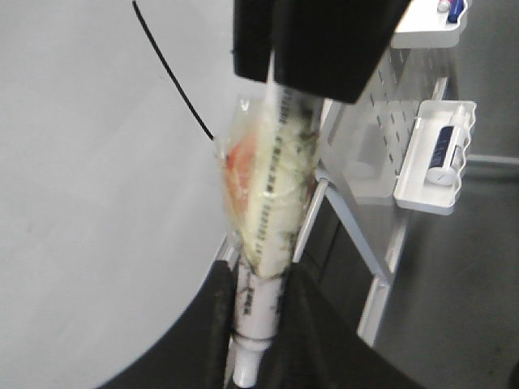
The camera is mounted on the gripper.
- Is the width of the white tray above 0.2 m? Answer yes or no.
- no
